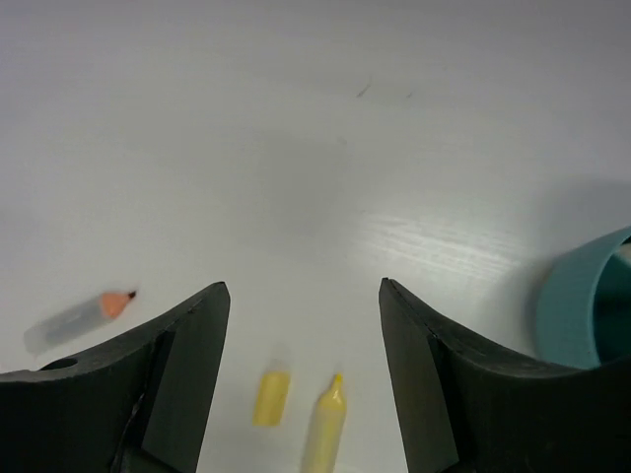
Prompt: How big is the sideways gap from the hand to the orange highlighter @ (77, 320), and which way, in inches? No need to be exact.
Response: It's 8 in to the left.

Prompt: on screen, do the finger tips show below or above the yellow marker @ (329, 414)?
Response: The finger tips appear above the yellow marker @ (329, 414) in the picture.

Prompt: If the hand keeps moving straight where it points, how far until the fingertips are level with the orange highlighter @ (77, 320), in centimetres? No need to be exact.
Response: I'd say 8 cm.

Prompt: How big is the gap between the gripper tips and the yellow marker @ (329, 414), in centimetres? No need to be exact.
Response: Around 19 cm, I'd say.

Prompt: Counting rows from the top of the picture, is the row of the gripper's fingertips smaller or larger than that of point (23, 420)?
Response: The row number is smaller for the gripper's fingertips.

